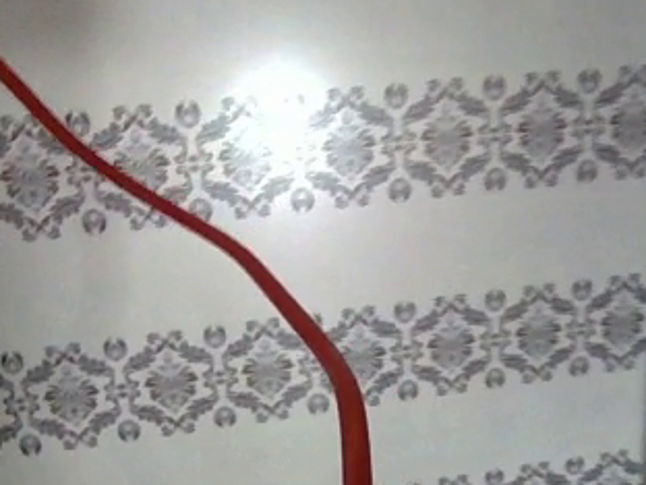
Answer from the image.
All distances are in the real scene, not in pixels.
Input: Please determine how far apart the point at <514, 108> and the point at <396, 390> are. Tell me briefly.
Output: Around 19.3 cm, point to point.
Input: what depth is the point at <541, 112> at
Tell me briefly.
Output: Looks like 49.0 cm.
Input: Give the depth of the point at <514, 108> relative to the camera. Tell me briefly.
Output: It's about 48.7 cm away.
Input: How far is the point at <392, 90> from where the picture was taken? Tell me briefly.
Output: About 47.3 cm from the camera.
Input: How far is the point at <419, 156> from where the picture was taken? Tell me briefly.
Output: 48.6 cm, roughly.
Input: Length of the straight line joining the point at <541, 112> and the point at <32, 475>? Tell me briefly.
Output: It comes to 38.2 cm.
